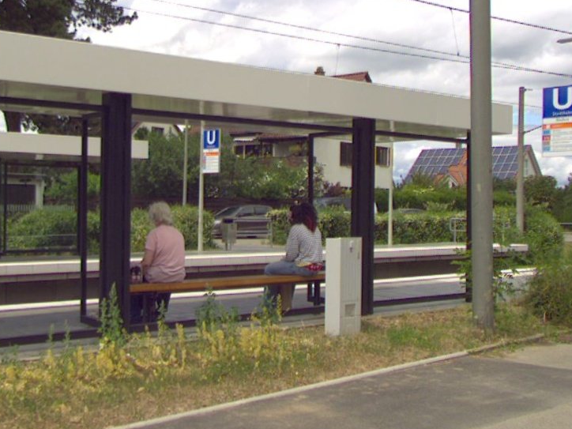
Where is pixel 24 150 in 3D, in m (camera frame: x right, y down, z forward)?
(-5.68, -1.35, 16.47)

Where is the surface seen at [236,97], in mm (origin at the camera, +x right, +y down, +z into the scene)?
(-541, -1188, 8298)

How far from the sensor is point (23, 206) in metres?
18.9

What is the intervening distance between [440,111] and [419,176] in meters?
48.1

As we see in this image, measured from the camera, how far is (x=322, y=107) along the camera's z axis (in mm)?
9171

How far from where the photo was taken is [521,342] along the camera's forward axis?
932cm

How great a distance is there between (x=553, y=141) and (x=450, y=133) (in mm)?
2826

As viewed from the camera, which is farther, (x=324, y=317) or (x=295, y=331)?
(x=324, y=317)

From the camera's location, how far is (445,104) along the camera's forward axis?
10.7 m

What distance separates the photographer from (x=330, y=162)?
49.0m

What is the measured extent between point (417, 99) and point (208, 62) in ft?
11.1

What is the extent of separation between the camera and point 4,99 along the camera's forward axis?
21.8 feet

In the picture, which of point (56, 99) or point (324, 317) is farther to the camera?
point (324, 317)

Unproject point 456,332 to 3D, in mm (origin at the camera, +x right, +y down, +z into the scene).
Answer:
(1891, 1290, 9267)

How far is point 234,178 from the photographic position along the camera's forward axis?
37.3 meters

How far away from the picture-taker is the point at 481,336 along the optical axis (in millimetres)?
9163

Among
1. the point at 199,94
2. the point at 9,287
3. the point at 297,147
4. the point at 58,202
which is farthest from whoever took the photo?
the point at 297,147

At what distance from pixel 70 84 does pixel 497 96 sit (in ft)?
21.7

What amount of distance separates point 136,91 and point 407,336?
12.6 feet

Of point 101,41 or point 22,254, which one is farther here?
point 22,254

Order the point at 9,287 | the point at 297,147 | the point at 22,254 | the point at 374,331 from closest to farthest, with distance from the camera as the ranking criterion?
1. the point at 374,331
2. the point at 9,287
3. the point at 22,254
4. the point at 297,147

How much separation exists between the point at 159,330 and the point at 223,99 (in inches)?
95.6

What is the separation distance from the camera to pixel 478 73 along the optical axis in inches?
367
